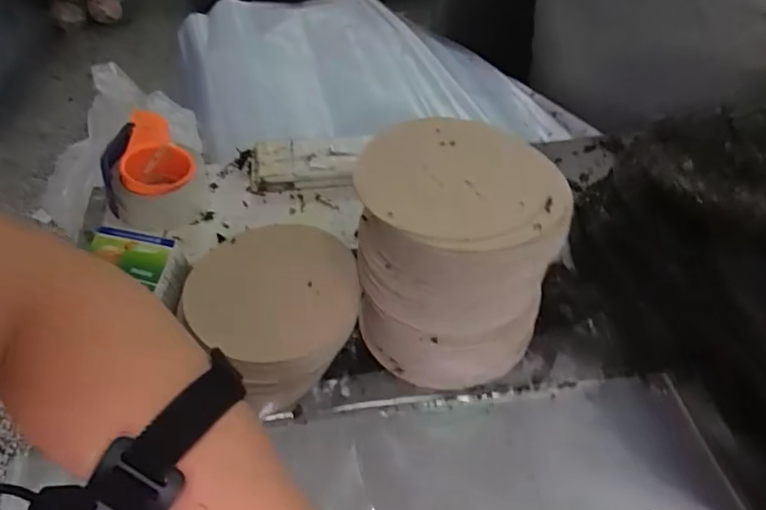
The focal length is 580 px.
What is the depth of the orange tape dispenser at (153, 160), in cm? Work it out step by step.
Endpoints: (144, 110), (144, 218)
Physical span ≈ 12.4 cm
Span in the image = 218 - 110 = 108 px
Depth = focal length · physical span / span in the image = 580 · 12.4 / 108 = 66.6 cm
